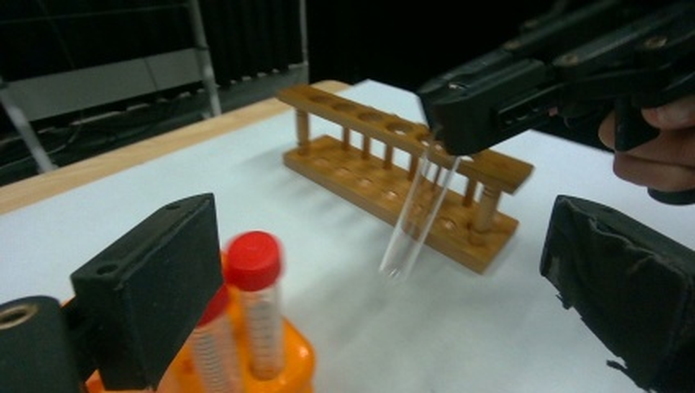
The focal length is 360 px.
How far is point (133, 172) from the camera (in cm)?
38.5
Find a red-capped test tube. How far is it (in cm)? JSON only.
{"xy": [213, 344], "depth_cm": 12.4}
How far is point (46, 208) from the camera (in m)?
0.333
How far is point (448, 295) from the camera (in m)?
0.263
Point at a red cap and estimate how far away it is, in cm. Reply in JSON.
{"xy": [251, 266], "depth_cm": 12.2}
